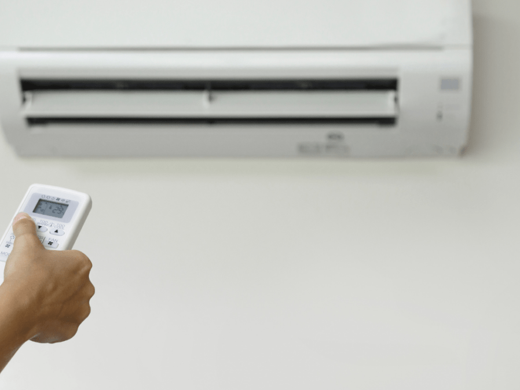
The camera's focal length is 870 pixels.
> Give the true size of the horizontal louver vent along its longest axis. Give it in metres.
Looks like 0.61 meters.
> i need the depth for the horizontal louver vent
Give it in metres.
1.42 meters from the camera.
